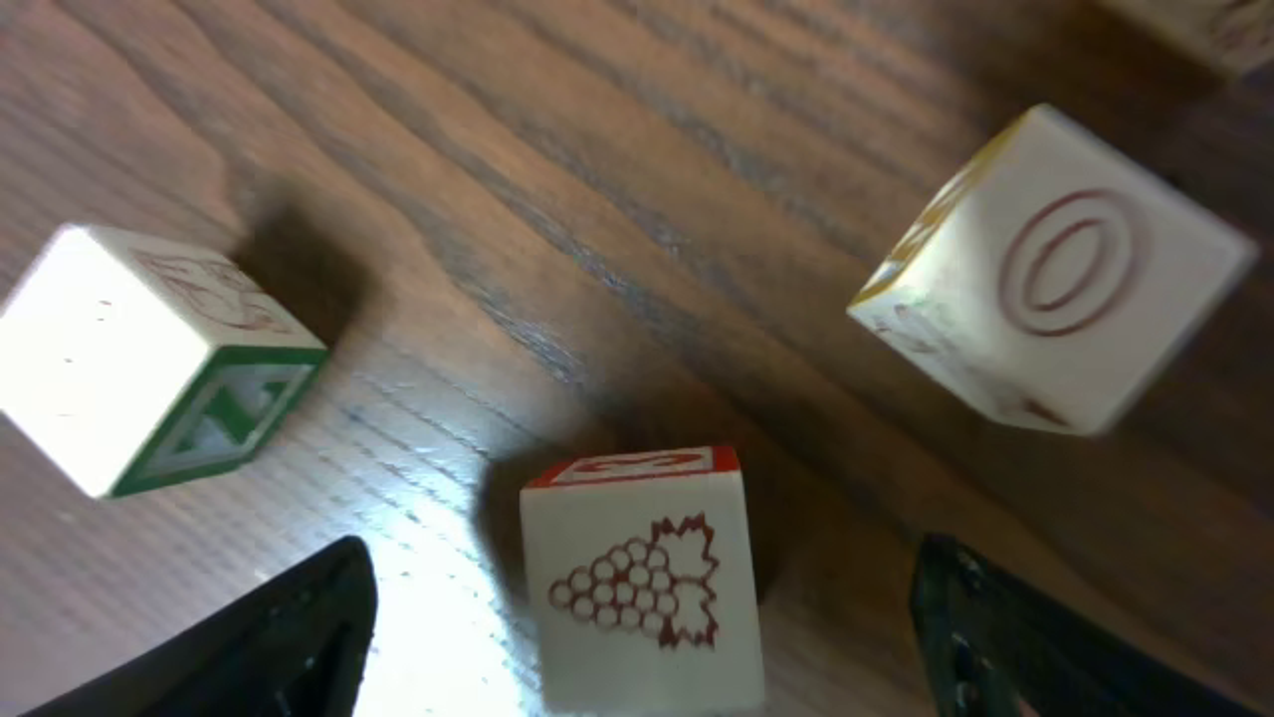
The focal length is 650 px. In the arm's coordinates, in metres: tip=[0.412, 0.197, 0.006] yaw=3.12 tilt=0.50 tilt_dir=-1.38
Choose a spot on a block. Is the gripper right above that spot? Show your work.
Block: pixel (162, 361)
Spot straight below the gripper: (629, 592)
Offset right in the picture ≈ -0.068 m
Offset up in the picture ≈ 0.034 m
Picture right, in the arm's axes = (cos(yaw), sin(yaw)) = (cos(3.12), sin(3.12)) = (-1.000, 0.022)
Picture up, in the arm's axes = (-sin(yaw), cos(yaw)) = (-0.022, -1.000)
Move = offset right · picture right + offset up · picture up = -0.068 · (-1.000, 0.022) + 0.034 · (-0.022, -1.000) = (0.067, -0.035) m
Goal = tip + move = (0.412, 0.197) + (0.067, -0.035) = (0.479, 0.162) m
Distance to move = √(0.067² + (-0.035)²) = 0.076 m
Lined up (within 0.02 m)? 0.076 ≥ 0.02, so no
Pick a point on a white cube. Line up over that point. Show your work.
White cube: pixel (1056, 275)
Spot straight below the gripper: (629, 592)
Offset right in the picture ≈ 0.053 m
Offset up in the picture ≈ 0.043 m
Picture right, in the arm's axes = (cos(yaw), sin(yaw)) = (cos(3.12), sin(3.12)) = (-1.000, 0.022)
Picture up, in the arm's axes = (-sin(yaw), cos(yaw)) = (-0.022, -1.000)
Move = offset right · picture right + offset up · picture up = 0.053 · (-1.000, 0.022) + 0.043 · (-0.022, -1.000) = (-0.054, -0.042) m
Goal = tip + move = (0.412, 0.197) + (-0.054, -0.042) = (0.358, 0.155) m
Distance to move = √((-0.054)² + (-0.042)²) = 0.068 m
Lined up already (within 0.02 m)? 0.068 ≥ 0.02, so no
